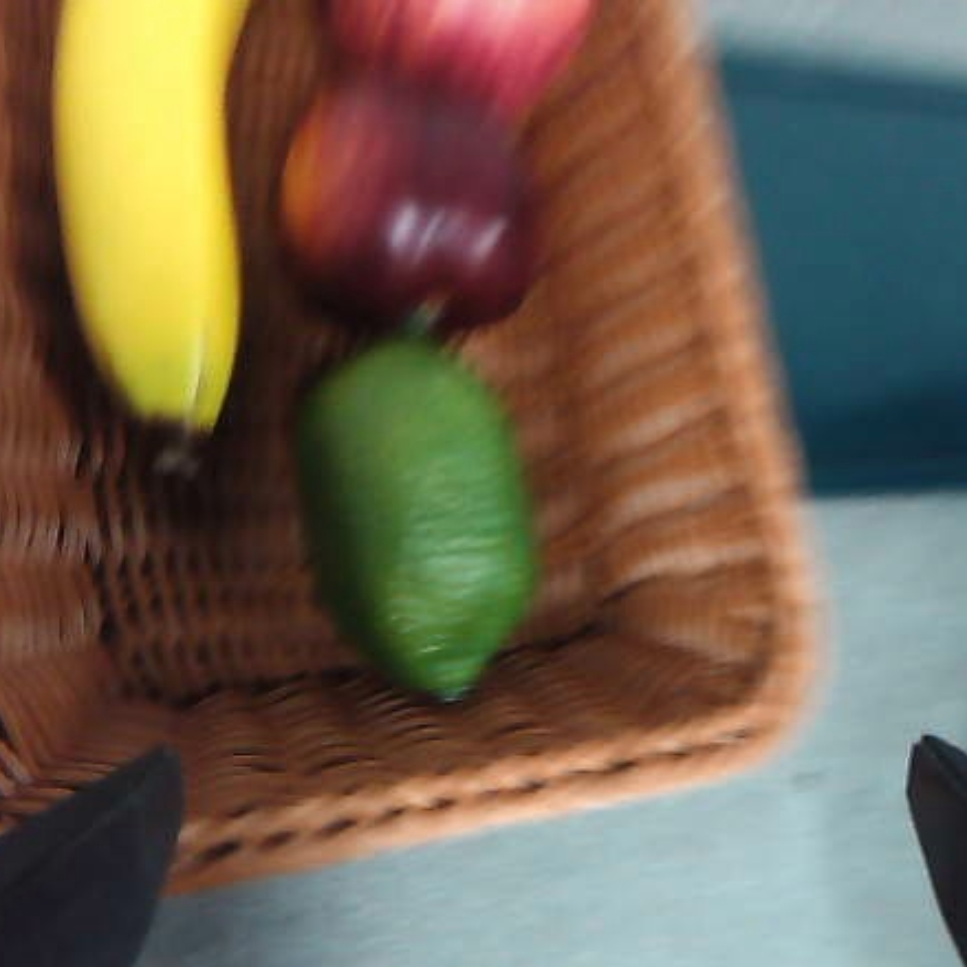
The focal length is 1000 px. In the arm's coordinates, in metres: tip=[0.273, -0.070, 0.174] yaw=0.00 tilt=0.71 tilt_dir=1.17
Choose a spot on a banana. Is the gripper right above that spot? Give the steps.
Banana: at (139, 64)
Going straight down, the gripper lands at: (419, 792)
Gap right in the image ≈ -0.069 m
Gap up in the image ≈ 0.164 m
Image right, in the arm's axes = (cos(yaw), sin(yaw)) = (cos(0.00), sin(0.00)) = (1.000, 0.000)
Image up, in the arm's axes = (-sin(yaw), cos(yaw)) = (0.000, 1.000)
Move = gap right × image right + gap up × image up = -0.069 × (1.000, 0.000) + 0.164 × (0.000, 1.000) = (-0.069, 0.164) m
Goal = tip + move = (0.273, -0.070) + (-0.069, 0.164) = (0.204, 0.094) m
Length of the move = √((-0.069)² + 0.164²) = 0.178 m
Lined up (within 0.02 m)? 0.178 ≥ 0.02, so no
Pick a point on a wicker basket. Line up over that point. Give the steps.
Wicker basket: at (75, 611)
Going straight down, the gripper lands at: (419, 792)
Gap right in the image ≈ -0.073 m
Gap up in the image ≈ 0.042 m
Image right, in the arm's axes = (cos(yaw), sin(yaw)) = (cos(0.00), sin(0.00)) = (1.000, 0.000)
Image up, in the arm's axes = (-sin(yaw), cos(yaw)) = (0.000, 1.000)
Move = gap right × image right + gap up × image up = -0.073 × (1.000, 0.000) + 0.042 × (0.000, 1.000) = (-0.073, 0.042) m
Goal = tip + move = (0.273, -0.070) + (-0.073, 0.042) = (0.200, -0.028) m
Length of the move = √((-0.073)² + 0.042²) = 0.084 m
Lined up to begin with (within 0.02 m)? 0.084 ≥ 0.02, so no
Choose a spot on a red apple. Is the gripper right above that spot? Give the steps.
Red apple: at (496, 53)
Going straight down, the gripper lands at: (419, 792)
Gap right in the image ≈ 0.013 m
Gap up in the image ≈ 0.179 m
Image right, in the arm's axes = (cos(yaw), sin(yaw)) = (cos(0.00), sin(0.00)) = (1.000, 0.000)
Image up, in the arm's axes = (-sin(yaw), cos(yaw)) = (0.000, 1.000)
Move = gap right × image right + gap up × image up = 0.013 × (1.000, 0.000) + 0.179 × (0.000, 1.000) = (0.013, 0.179) m
Goal = tip + move = (0.273, -0.070) + (0.013, 0.179) = (0.286, 0.109) m
Length of the move = √(0.013² + 0.179²) = 0.179 m
Lined up (within 0.02 m)? 0.179 ≥ 0.02, so no
